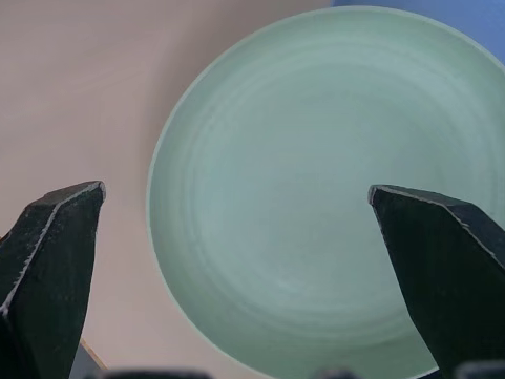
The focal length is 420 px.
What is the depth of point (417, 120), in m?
0.223
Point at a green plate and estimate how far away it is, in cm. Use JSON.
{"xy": [348, 194], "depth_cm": 23.6}
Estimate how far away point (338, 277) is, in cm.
23.5
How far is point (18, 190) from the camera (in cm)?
21.3
